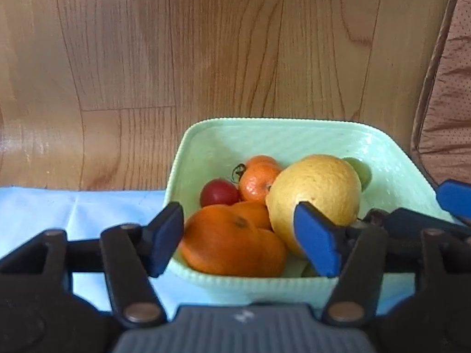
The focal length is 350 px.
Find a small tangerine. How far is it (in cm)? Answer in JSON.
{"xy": [259, 179], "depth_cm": 24.5}
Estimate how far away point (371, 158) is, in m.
0.283
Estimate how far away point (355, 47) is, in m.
0.293
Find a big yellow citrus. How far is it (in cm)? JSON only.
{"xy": [321, 186], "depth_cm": 18.9}
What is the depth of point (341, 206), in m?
0.185
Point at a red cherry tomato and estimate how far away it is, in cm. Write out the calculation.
Pixel: (220, 193)
Opposite edges: (200, 193), (239, 191)
Size in pixels = sqrt((239 - 200)^2 + (193 - 191)^2) = 39 px
True size ≈ 2.8 cm
Depth = focal length * true size / size in pixels = 350 * 2.8 / 39 = 25.1 cm
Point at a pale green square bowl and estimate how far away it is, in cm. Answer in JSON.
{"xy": [236, 135], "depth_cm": 29.3}
